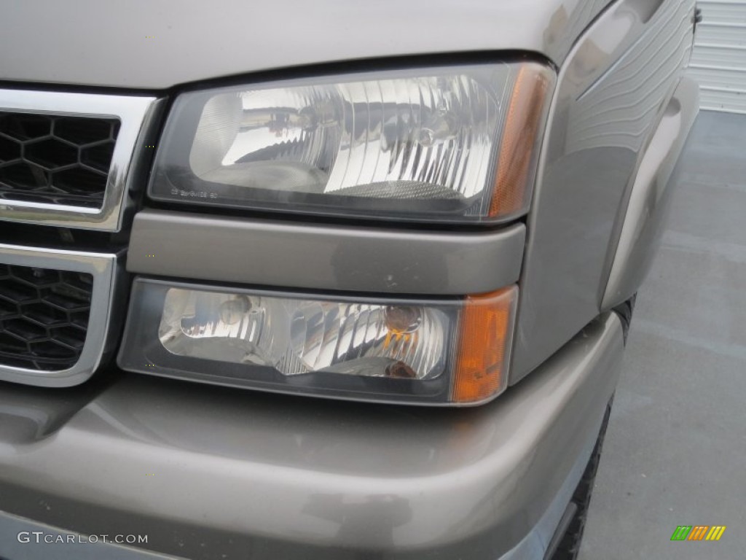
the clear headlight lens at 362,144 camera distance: 4 feet.
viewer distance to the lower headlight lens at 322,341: 4 feet.
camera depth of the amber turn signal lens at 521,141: 4 feet.
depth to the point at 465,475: 4 feet.
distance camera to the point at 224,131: 4 feet.
